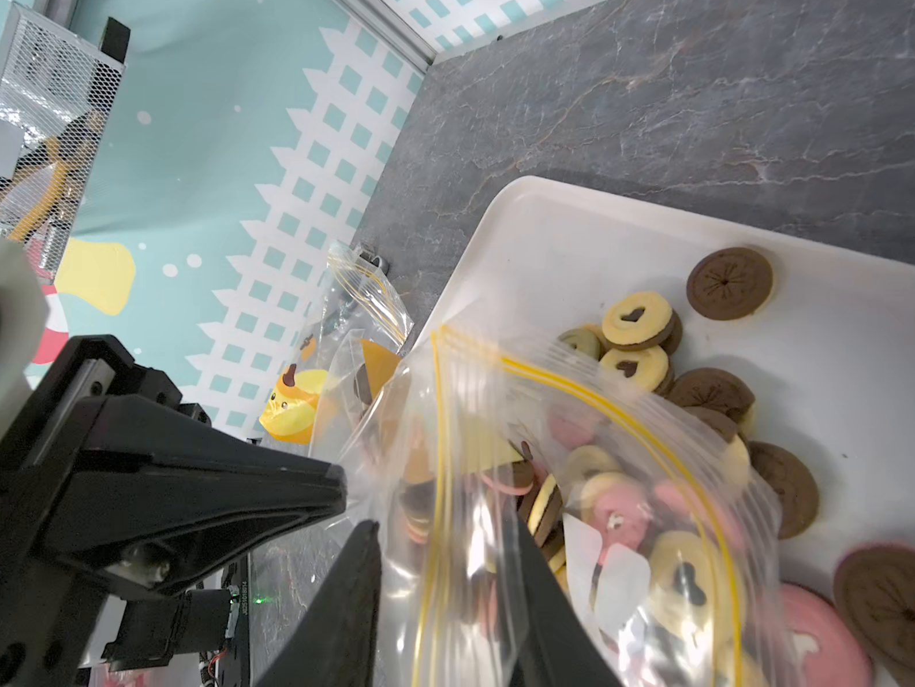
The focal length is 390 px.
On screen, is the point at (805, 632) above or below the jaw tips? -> below
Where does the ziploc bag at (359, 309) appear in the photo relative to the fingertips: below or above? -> above
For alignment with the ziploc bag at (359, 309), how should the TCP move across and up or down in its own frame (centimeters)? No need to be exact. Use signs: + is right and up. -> -8, -9
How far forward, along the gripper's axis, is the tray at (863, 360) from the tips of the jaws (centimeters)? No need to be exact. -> 5
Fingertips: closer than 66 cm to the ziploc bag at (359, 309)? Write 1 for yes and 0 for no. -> 1
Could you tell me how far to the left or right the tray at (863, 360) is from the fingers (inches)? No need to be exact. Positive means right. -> 6
